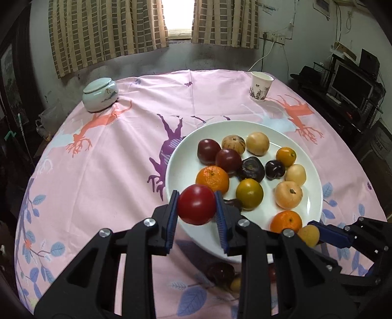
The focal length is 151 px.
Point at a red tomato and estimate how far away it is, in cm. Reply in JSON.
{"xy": [196, 207], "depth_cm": 10.0}
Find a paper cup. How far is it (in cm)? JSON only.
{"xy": [260, 86], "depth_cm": 38.0}
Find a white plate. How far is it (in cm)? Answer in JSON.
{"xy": [311, 166], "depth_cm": 21.5}
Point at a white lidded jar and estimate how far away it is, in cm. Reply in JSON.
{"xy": [100, 94], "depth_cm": 37.5}
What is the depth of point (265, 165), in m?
0.232
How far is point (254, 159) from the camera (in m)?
0.229
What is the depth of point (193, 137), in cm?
26.2
